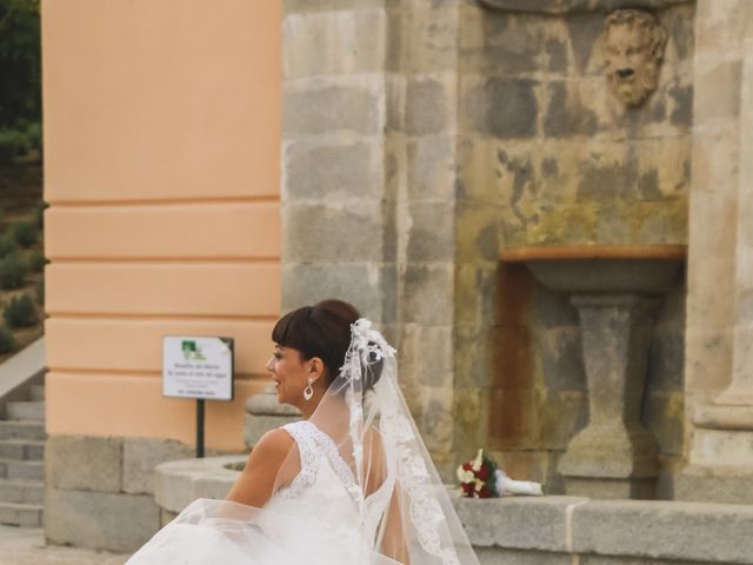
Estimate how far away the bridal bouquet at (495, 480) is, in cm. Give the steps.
Edge pixels: (459, 489), (542, 485)
Physical span ≈ 37.5 cm
Span in pixels = sqrt((542 - 459)^2 + (489 - 485)^2) = 83 px
Focal length ≈ 3180 px
Depth = focal length * physical span / span in pixels = 3180 * 37.5 / 83 = 1436.7 cm
